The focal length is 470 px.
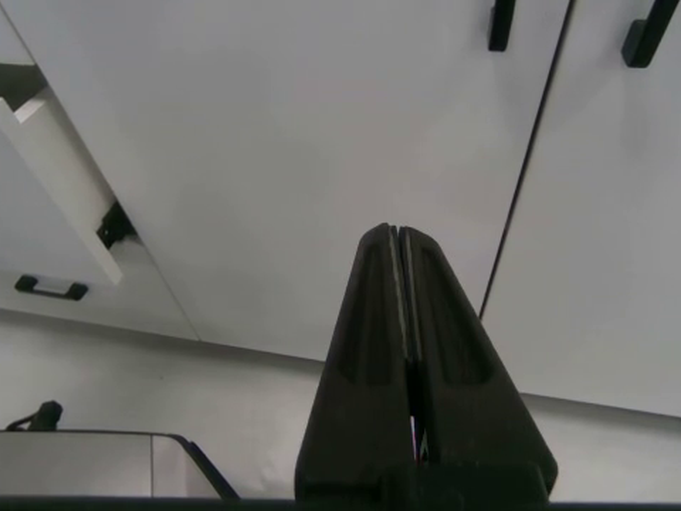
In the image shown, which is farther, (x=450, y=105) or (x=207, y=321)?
(x=207, y=321)

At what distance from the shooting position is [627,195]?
360 millimetres

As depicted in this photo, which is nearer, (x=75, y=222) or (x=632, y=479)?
(x=75, y=222)

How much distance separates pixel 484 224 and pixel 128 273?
43.5 cm

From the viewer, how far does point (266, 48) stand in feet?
1.07

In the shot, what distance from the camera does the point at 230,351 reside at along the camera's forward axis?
2.582ft

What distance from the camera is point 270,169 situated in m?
0.41

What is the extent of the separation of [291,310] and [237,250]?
4.57 inches

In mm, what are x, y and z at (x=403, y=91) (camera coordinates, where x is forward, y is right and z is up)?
(332, 46, 118)

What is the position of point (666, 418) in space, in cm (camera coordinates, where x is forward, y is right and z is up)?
(68.4, 50.1, -25.0)

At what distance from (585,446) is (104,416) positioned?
730mm

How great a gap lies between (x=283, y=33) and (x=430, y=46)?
100mm

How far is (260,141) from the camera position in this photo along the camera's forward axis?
389mm

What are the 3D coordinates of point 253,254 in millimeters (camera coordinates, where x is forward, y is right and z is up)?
(511, -94, 1)

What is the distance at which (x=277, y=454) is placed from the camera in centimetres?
68.0

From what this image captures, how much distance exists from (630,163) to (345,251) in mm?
264

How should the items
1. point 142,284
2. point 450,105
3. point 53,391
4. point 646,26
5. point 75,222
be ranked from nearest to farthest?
point 646,26, point 450,105, point 75,222, point 142,284, point 53,391

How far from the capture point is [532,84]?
0.31 meters

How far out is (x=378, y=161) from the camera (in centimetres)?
38.3

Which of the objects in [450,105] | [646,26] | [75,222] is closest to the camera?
[646,26]

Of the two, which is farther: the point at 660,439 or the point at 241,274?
the point at 660,439

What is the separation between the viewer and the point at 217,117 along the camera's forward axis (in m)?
0.38

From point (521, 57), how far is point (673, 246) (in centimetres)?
23.0
